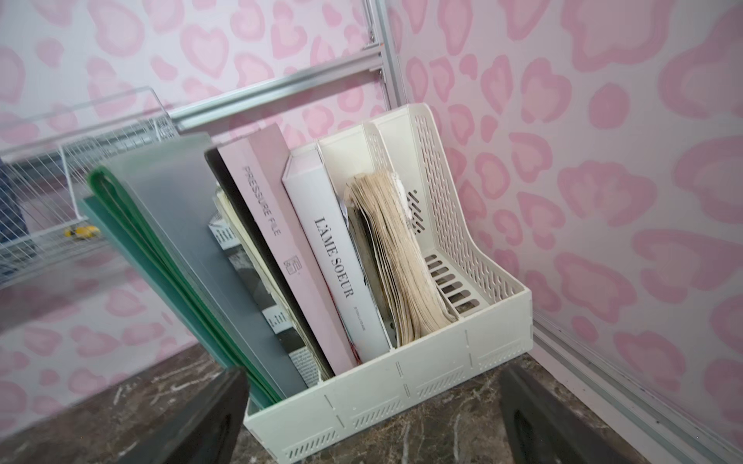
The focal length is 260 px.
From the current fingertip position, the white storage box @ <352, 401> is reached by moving 0.019 m to the left, 0.188 m down and 0.112 m forward.
